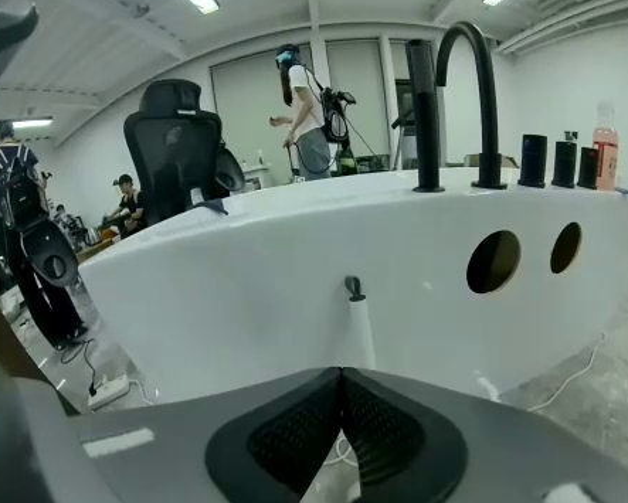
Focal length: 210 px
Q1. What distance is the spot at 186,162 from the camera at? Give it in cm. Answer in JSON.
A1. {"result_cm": 89.1}

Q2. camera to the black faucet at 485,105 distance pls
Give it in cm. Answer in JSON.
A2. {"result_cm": 20.3}

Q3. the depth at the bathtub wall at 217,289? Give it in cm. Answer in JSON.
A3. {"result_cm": 26.2}

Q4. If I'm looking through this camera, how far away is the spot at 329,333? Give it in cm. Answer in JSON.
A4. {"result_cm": 26.7}

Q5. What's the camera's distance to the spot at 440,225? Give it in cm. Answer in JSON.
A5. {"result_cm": 22.3}

